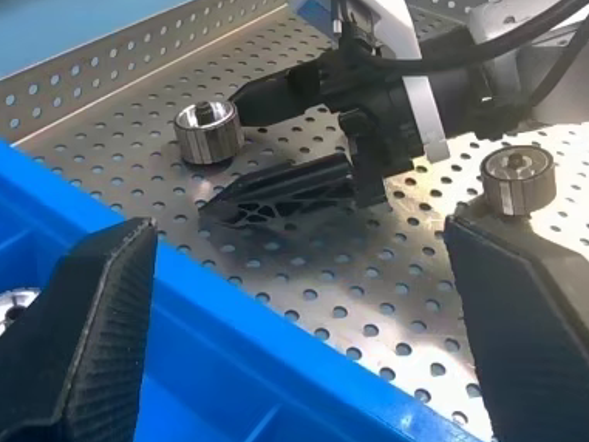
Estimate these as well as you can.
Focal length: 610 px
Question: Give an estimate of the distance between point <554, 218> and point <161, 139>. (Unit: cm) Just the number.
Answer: 21.5

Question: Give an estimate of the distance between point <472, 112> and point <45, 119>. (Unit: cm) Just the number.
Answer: 22.7

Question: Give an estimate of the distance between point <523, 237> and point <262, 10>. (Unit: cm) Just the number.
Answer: 41.4

